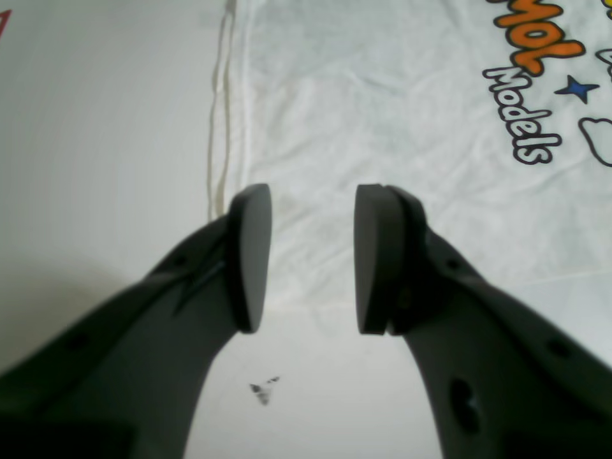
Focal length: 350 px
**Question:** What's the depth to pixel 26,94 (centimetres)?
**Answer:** Depth: 35.8 centimetres.

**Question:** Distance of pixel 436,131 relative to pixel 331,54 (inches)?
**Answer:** Around 4.8 inches, point to point.

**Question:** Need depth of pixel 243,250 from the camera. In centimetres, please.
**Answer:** About 9.4 centimetres.

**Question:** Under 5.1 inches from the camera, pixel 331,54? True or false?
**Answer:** false

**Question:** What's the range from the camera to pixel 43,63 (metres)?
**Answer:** 0.373 metres, roughly.

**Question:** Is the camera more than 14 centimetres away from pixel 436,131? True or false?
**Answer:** true

